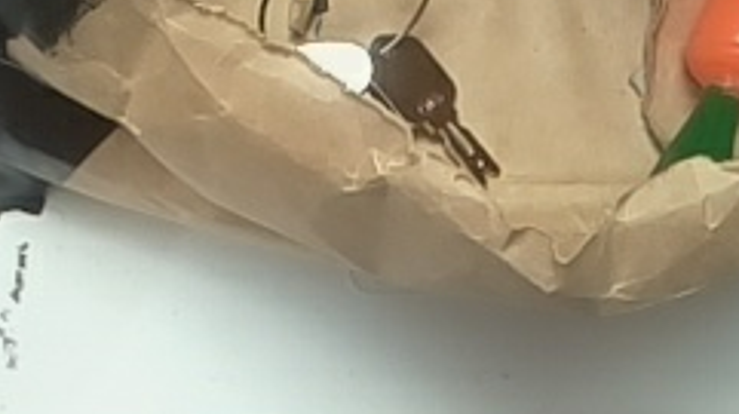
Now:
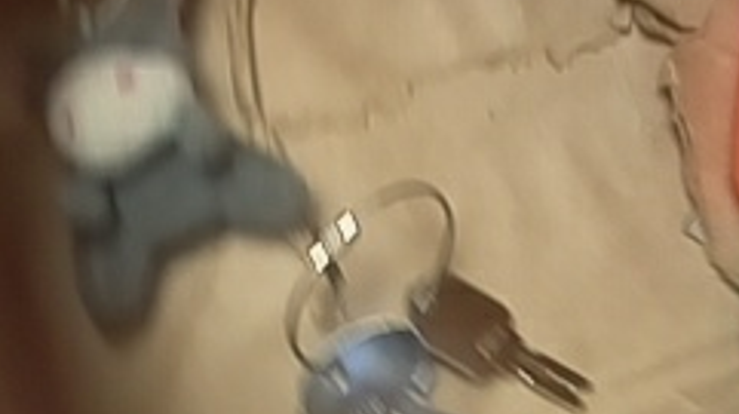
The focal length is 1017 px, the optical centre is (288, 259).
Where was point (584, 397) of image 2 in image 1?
[489, 179]
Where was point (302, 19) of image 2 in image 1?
out of view
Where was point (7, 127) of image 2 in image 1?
out of view
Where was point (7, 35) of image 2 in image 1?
out of view
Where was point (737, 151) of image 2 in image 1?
[696, 22]
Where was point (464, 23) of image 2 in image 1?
out of view
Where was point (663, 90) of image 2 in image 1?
out of view
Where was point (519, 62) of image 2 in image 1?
out of view
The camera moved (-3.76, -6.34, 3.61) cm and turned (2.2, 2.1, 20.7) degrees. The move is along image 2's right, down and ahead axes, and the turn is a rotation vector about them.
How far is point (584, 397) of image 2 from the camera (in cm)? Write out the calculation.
Match in image 1: (489, 179)
Lens distortion: small
With the camera's turn undone = (489, 179) rotated by (-2.2, -2.1, -20.7) degrees = (417, 159)
Shift in y = 159 − 397 = -238 px
Pixels from centre = 159 − 259 = -100 px
Depth = (focal length × move down − pixels from centre × move ahead) / shift = (1017 × (-6.34) − (-100) × 3.61) / (-238) = (-6447.78 − (-361)) / (-238) = -6086.78 / (-238) = 25.6 cm
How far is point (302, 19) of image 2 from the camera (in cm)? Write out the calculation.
Match in image 1: out of view, so can't triangulate
Depth by eye ≈ 26.8 cm
